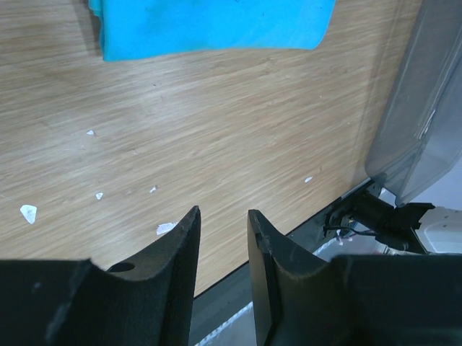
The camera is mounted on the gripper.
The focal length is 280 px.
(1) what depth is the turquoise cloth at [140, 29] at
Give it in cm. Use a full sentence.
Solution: The turquoise cloth has a depth from the camera of 17.2 centimeters.
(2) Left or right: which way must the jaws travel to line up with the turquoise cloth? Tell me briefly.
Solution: The turquoise cloth lies to the gripper's left.
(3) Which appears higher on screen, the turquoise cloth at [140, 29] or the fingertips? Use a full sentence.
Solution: The turquoise cloth at [140, 29] is higher in the picture.
